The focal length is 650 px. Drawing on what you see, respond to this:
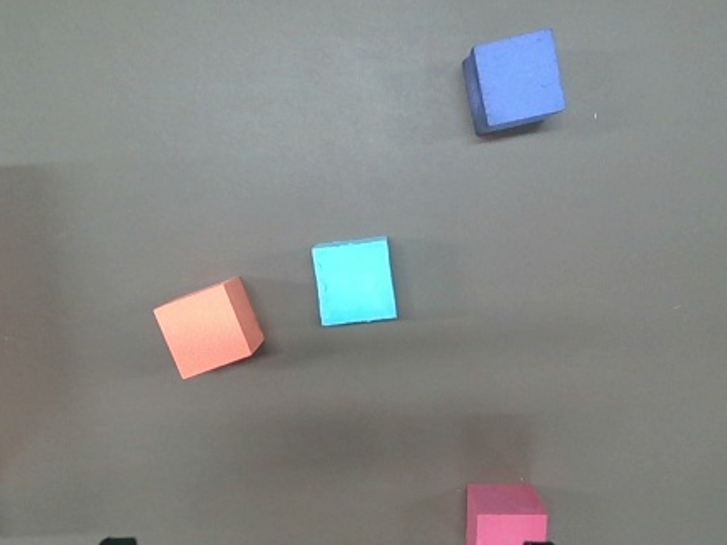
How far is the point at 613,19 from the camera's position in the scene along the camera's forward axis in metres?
0.531

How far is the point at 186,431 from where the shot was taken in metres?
0.577

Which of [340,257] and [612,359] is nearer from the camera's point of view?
[340,257]

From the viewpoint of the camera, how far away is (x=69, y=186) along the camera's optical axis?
1.817 feet

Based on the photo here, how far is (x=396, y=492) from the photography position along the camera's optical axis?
58.0cm

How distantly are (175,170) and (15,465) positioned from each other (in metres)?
0.307

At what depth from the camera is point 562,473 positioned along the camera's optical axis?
0.576m

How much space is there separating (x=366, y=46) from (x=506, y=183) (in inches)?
6.33

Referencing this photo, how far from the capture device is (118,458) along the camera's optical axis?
581mm

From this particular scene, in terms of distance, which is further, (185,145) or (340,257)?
(185,145)

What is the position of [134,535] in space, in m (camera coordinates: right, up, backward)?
(-0.212, -0.244, -0.589)

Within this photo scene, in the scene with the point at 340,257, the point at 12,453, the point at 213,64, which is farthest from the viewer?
the point at 12,453

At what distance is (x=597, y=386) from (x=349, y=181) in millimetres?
281

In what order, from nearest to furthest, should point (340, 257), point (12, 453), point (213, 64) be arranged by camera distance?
1. point (340, 257)
2. point (213, 64)
3. point (12, 453)

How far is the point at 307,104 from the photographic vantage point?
0.543 metres

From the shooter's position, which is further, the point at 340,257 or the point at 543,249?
the point at 543,249

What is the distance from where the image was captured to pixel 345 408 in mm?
572

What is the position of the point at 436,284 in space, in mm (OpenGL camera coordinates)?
(63, -11, -558)

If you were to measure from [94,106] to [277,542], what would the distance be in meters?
0.414

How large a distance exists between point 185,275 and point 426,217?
8.36 inches

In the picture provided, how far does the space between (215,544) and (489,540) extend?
9.99 inches

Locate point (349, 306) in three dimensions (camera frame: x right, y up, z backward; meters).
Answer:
(-0.011, -0.026, -0.499)

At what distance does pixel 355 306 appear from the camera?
499mm
